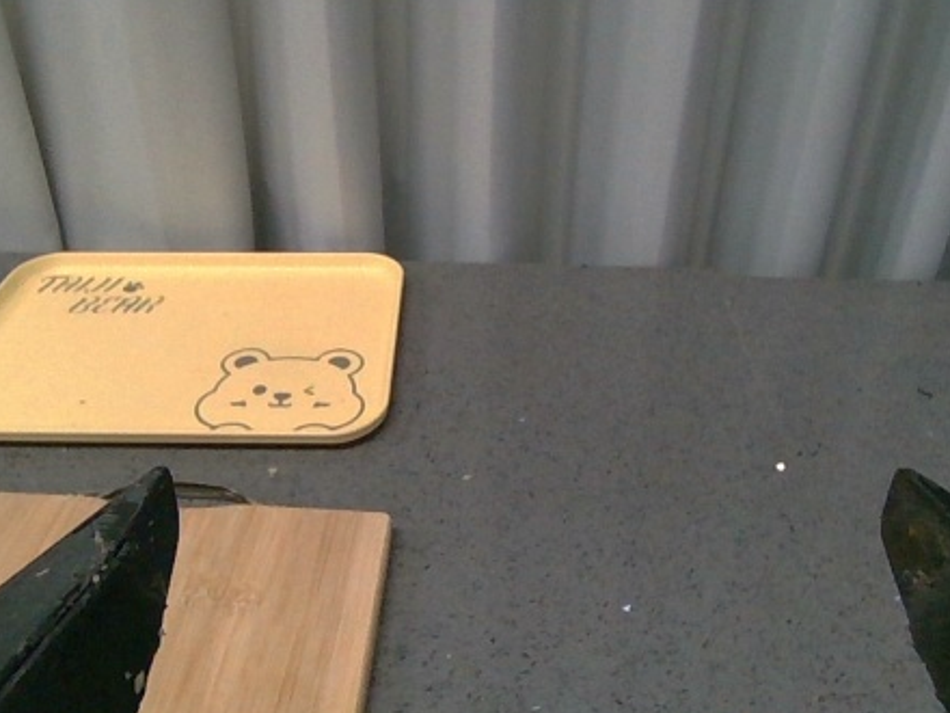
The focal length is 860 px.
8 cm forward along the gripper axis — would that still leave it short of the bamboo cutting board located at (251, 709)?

Yes

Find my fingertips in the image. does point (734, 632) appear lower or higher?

Lower

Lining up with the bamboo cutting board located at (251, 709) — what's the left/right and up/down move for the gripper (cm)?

Left by 8.6 cm and down by 25.3 cm

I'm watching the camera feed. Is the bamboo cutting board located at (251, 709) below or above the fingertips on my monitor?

Below

